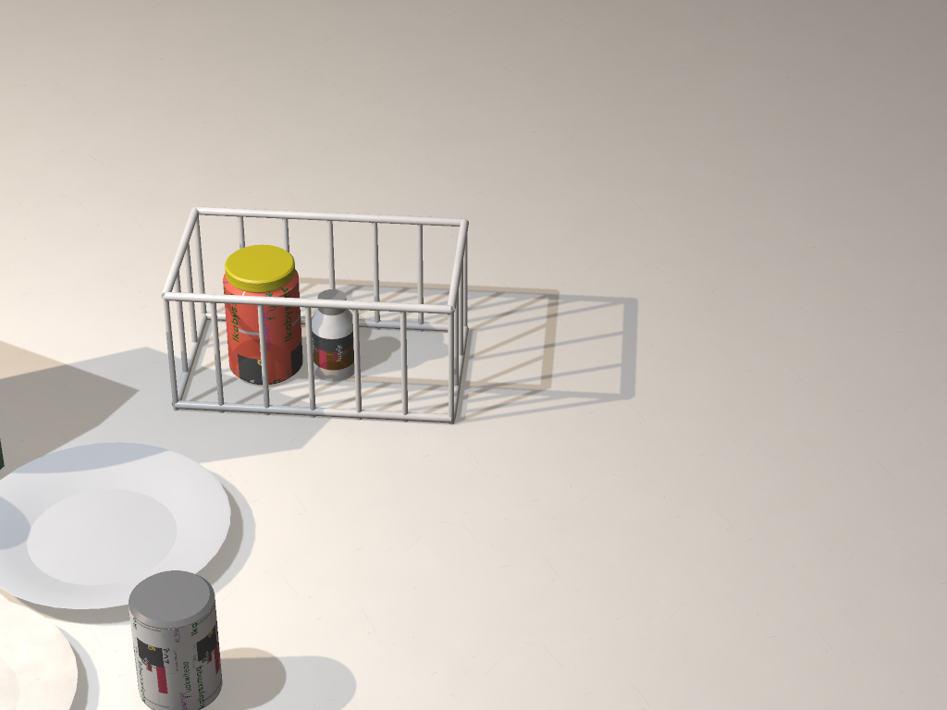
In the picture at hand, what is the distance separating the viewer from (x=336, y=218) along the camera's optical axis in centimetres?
232.1

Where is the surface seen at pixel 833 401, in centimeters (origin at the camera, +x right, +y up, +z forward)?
(37.8, -4.9, 229.7)

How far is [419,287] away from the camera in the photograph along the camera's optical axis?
2.365m

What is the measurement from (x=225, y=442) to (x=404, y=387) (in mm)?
192

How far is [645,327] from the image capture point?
94.78 inches

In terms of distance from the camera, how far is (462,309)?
231.3 cm

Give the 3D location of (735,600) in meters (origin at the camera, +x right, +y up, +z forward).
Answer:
(0.245, -0.229, 2.043)

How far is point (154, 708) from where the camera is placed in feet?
6.285

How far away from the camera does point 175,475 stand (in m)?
2.170

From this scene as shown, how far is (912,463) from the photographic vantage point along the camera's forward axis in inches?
87.08

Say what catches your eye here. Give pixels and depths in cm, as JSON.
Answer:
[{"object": "plate", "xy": [105, 522], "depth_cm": 212.6}, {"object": "can", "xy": [176, 641], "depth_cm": 186.3}]

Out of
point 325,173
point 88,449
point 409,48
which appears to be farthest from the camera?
point 409,48

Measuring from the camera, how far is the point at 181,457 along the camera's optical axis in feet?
7.159

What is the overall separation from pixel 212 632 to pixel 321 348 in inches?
19.15

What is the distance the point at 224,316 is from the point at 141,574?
42.7cm

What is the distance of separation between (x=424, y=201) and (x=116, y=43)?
1.924ft

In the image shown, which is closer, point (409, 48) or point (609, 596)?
point (609, 596)

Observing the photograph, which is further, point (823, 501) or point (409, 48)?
point (409, 48)
